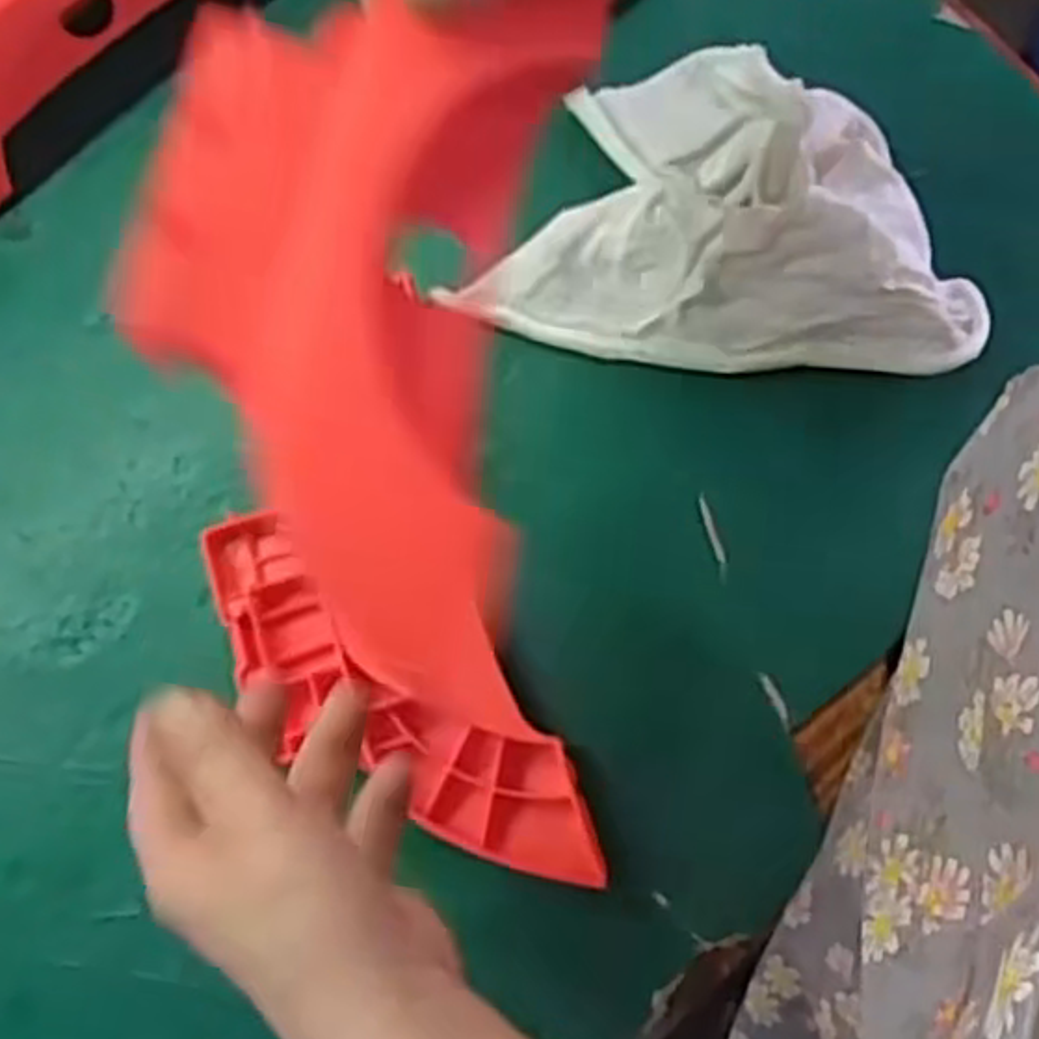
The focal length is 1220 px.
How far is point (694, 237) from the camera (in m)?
0.477
